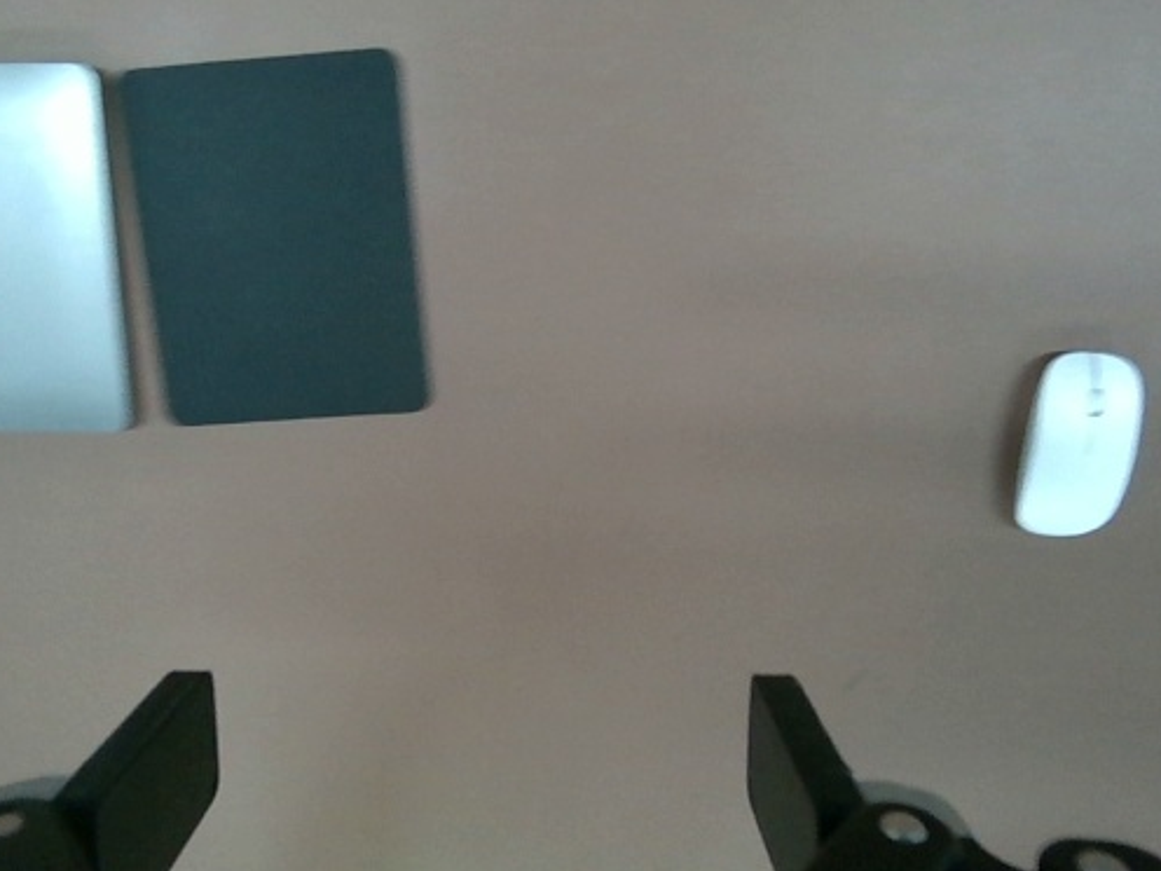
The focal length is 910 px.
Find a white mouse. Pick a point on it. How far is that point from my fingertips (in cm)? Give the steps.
Where the fingertips would meet: at (481, 723), depth ~ 16.4 cm
White mouse: at (1080, 453), depth ~ 52.0 cm
Forward = object depth - fingertip depth = 52.0 - 16.4 = 35.6 cm
Right of the fingertips ~ 32.3 cm
Down from the fingertips ~ -2.0 cm
Total distance = sqrt(forward**2 + right**2 + down**2) = sqrt(35.6**2 + 32.3**2 + (-2.0)**2) = 48.1 cm
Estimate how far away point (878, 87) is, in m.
0.500
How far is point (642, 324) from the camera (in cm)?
53.1
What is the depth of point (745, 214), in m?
0.516
